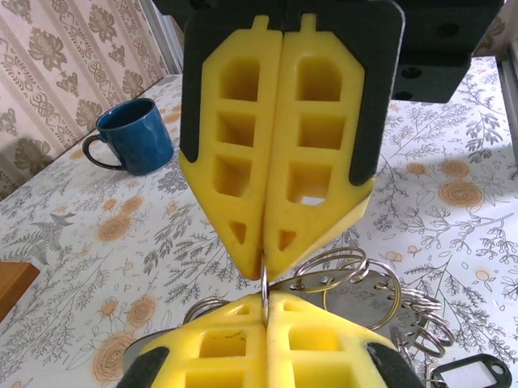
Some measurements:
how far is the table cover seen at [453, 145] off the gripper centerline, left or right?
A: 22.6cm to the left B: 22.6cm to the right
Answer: B: 22.6cm to the right
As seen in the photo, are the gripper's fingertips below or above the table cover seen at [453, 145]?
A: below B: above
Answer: A: below
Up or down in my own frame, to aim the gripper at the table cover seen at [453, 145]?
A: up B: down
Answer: B: down
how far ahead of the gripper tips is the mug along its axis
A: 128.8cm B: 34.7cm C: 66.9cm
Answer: B: 34.7cm
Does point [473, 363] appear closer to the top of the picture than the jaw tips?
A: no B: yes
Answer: A: no
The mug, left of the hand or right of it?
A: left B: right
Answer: A: left
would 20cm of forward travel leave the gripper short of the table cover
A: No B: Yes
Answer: B: Yes
